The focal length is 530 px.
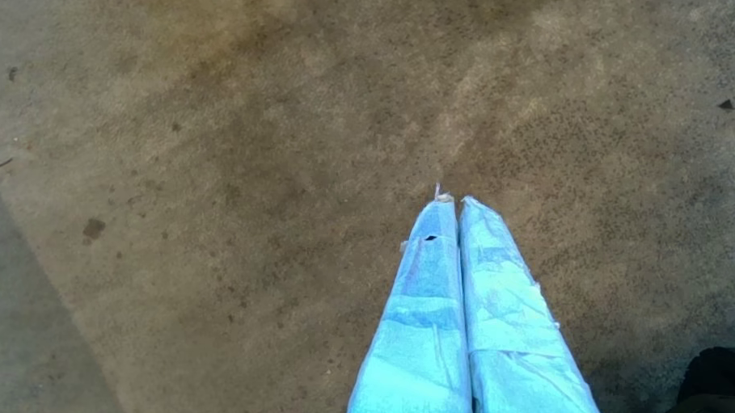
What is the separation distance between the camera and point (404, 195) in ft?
1.79

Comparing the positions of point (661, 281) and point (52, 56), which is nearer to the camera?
point (661, 281)

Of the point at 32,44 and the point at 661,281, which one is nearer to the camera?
the point at 661,281

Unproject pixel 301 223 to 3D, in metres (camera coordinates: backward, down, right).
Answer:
(-0.554, 0.018, -0.068)

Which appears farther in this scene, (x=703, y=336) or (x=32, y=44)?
(x=32, y=44)

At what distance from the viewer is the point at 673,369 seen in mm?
531

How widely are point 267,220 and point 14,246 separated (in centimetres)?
27.1

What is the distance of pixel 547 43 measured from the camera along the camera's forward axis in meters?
0.53

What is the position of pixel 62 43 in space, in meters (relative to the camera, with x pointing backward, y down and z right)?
(-0.566, -0.165, -0.308)

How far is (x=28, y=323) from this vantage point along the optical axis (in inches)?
22.85

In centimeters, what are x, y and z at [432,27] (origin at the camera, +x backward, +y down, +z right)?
(-53.8, -18.0, 6.7)

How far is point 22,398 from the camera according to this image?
584mm

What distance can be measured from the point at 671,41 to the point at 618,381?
1.182 ft

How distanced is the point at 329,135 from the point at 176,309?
246 mm

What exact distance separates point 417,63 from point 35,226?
43.5 centimetres

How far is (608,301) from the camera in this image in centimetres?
53.4

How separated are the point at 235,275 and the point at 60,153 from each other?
220mm

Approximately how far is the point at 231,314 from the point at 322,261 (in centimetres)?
11.3

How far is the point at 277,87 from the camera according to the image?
0.55m

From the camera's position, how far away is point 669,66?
0.52 m

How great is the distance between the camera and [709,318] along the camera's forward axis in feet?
1.73
